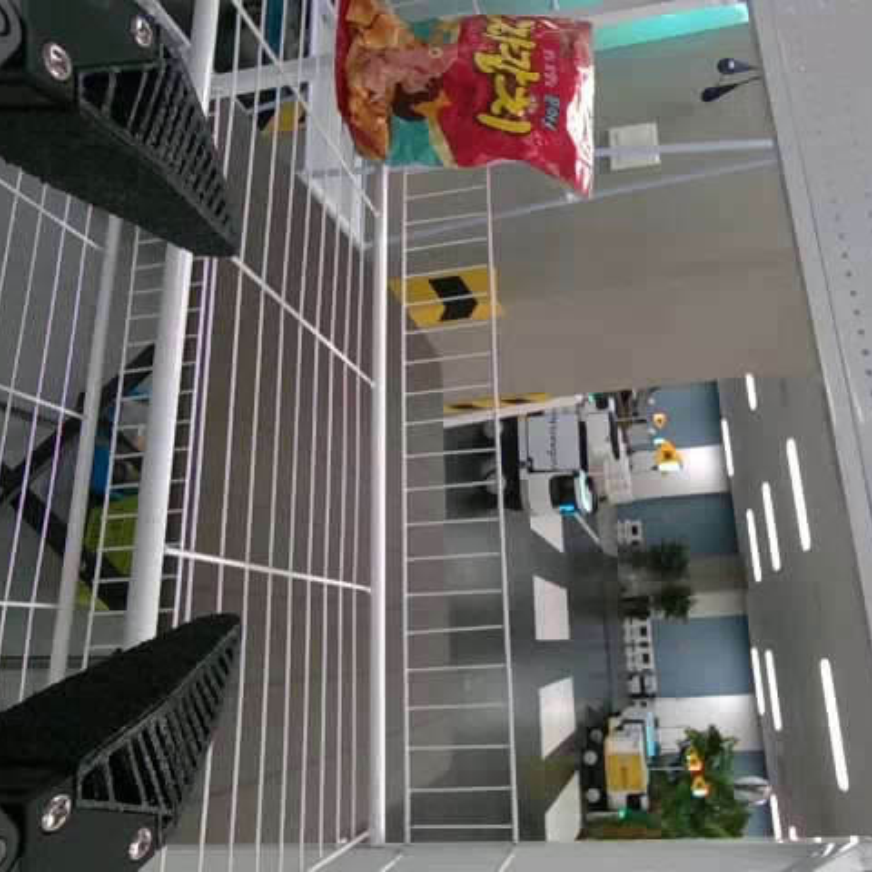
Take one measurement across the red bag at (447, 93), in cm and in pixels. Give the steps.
Real size ≈ 20.5 cm
Edge pixels: (337, 83), (591, 107)
Size in the image = √((591 − 337)² + (107 − 83)²) = 255 px
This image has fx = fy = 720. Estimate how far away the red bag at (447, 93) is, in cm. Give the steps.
Depth = focal length × real size / size in the image = 720 × 20.5 / 255 = 57.9 cm
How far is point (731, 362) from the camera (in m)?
2.180
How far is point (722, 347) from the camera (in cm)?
207.4
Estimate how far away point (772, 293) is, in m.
1.776
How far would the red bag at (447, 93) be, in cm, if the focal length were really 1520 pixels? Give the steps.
Depth = focal length × real size / size in the image = 1520 × 20.5 / 255 = 122.2 cm
